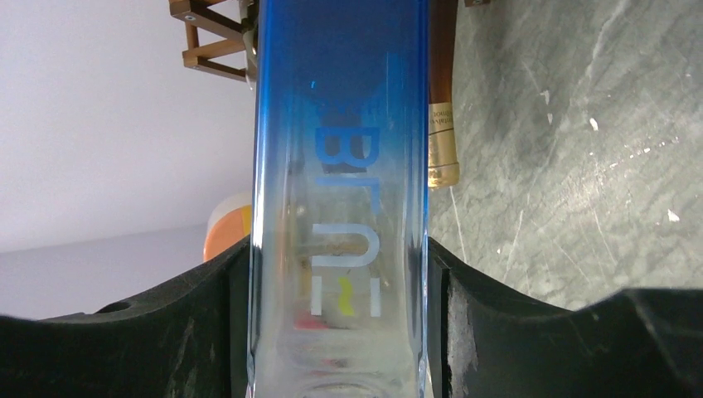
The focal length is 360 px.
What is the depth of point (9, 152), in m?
0.651
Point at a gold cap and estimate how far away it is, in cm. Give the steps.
Location: (443, 163)
Edges: (444, 103), (444, 186)
Apparent size = 186 - 103 = 83 px
Physical size ~ 6.0 cm
Depth = focal length * physical size / apparent size = 360 * 6.0 / 83 = 26.0 cm
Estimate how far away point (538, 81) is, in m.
0.252
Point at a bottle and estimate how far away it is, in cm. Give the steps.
Location: (337, 296)
Edges: (254, 198), (426, 199)
Apparent size = sqrt((426 - 254)**2 + (199 - 198)**2) = 172 px
Physical size ~ 5.7 cm
Depth = focal length * physical size / apparent size = 360 * 5.7 / 172 = 11.9 cm
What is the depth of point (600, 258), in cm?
22.4
